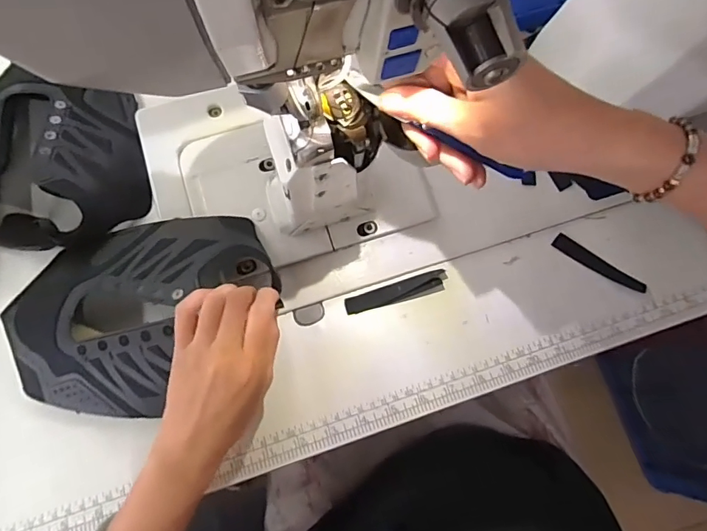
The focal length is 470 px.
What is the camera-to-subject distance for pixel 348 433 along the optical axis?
1.284 ft

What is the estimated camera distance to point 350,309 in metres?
0.416

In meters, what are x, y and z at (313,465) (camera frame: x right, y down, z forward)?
(-0.045, 0.224, 0.554)

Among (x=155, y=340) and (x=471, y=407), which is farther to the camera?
(x=471, y=407)

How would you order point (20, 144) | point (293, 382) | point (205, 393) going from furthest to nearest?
1. point (20, 144)
2. point (293, 382)
3. point (205, 393)

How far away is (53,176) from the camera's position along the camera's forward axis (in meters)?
0.400

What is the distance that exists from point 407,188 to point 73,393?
1.050ft

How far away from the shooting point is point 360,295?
16.45 inches

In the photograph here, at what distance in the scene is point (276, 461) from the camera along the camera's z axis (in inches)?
15.07

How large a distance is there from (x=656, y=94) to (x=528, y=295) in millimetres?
185

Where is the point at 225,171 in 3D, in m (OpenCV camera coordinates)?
(-0.117, -0.087, 0.425)

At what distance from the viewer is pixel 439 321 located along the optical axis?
41.4 centimetres

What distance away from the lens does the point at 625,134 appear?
22.2 cm

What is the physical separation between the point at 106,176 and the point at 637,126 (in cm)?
41.4

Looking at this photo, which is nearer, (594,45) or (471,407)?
(594,45)

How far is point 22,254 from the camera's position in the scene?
0.430 m

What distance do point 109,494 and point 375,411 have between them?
213 mm

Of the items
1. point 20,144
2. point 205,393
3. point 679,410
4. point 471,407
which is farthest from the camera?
point 679,410

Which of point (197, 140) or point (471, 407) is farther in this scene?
point (471, 407)

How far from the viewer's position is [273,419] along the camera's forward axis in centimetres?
39.2

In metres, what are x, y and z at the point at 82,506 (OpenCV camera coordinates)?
(-0.206, 0.182, 0.374)

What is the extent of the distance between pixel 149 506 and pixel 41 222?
9.27 inches

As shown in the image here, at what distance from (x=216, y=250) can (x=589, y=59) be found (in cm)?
34.4
